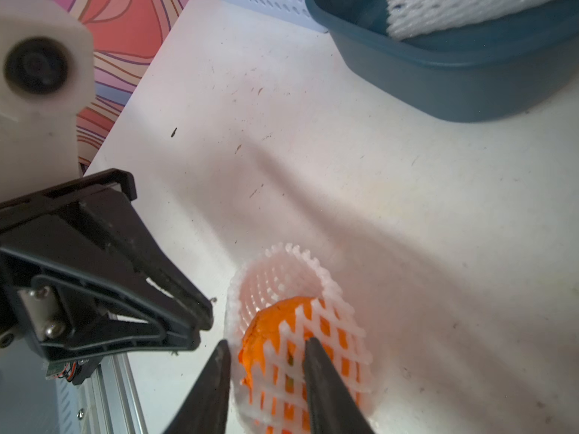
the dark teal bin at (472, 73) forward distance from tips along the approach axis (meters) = 0.061
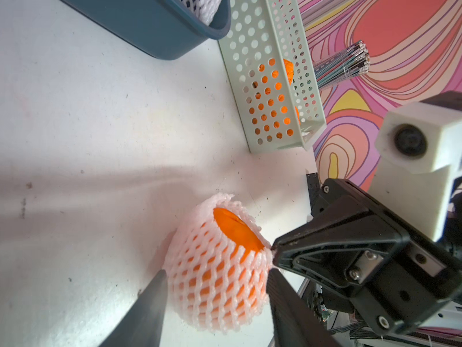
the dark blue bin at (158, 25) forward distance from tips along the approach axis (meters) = 0.108
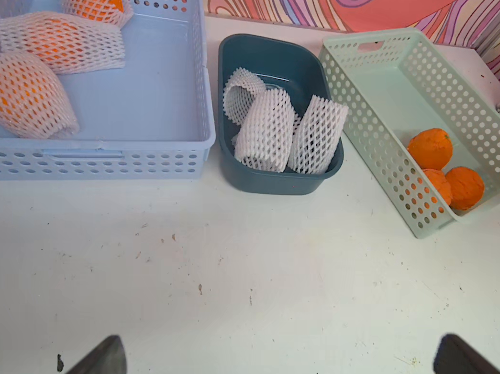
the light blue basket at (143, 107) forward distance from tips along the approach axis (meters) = 0.375
